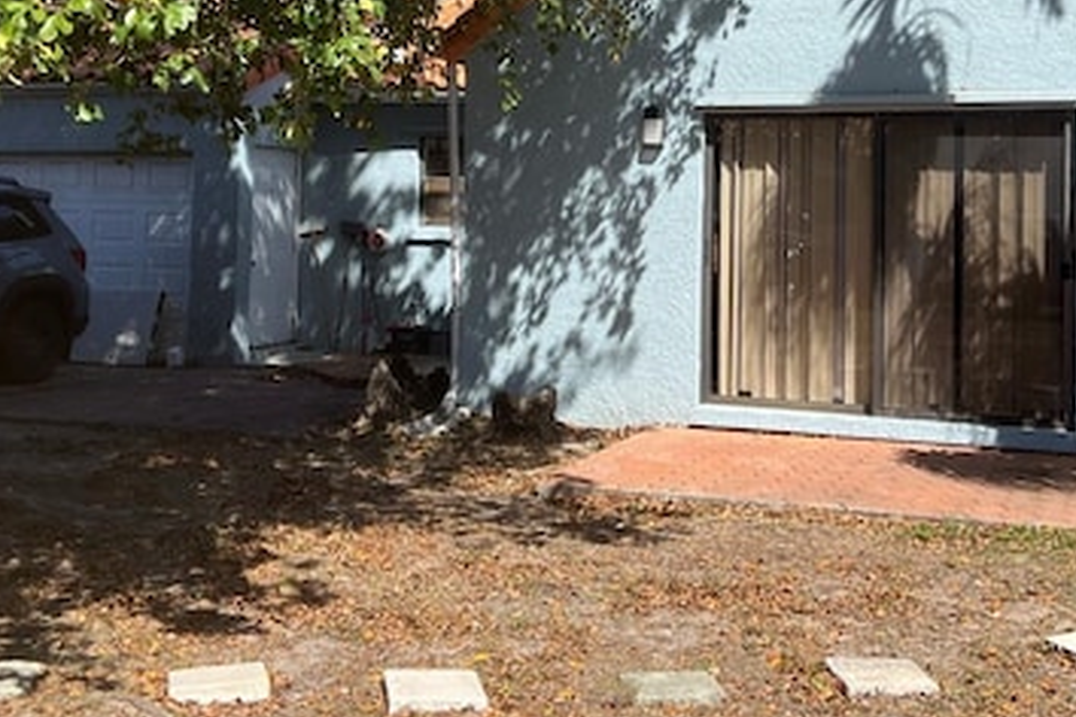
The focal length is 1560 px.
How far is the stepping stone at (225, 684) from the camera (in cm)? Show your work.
Edges: (165, 687), (272, 682)
Real span: about 36.9 cm
Apparent span = sqrt((272 - 165)^2 + (687 - 682)^2) = 107 px
Depth = focal length * real span / apparent span = 1560 * 36.9 / 107 = 538.0 cm
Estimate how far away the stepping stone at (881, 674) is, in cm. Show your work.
Edges: (833, 678), (934, 678)
Real span: about 35.3 cm
Apparent span = 934 - 833 = 101 px
Depth = focal length * real span / apparent span = 1560 * 35.3 / 101 = 545.2 cm
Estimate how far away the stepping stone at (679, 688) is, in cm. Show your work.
Edges: (623, 688), (723, 688)
Real span: about 34.8 cm
Apparent span = 723 - 623 = 100 px
Depth = focal length * real span / apparent span = 1560 * 34.8 / 100 = 542.9 cm
